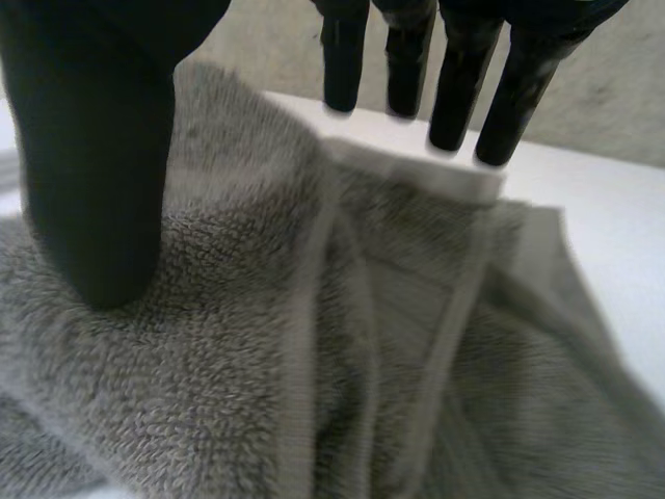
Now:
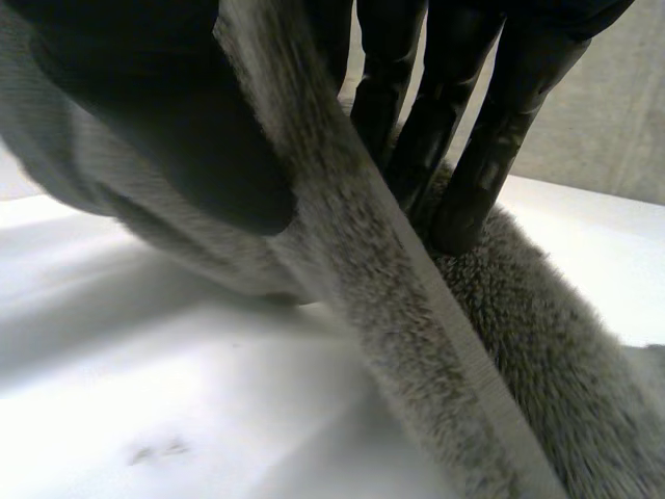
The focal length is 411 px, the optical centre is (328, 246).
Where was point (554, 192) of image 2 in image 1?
[374, 120]
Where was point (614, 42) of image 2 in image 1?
out of view
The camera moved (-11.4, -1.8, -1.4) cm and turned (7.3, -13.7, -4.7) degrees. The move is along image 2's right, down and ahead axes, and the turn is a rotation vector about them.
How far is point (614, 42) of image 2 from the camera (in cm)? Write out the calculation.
In image 1: out of view, so can't triangulate
Estimated depth ≈ 55.4 cm
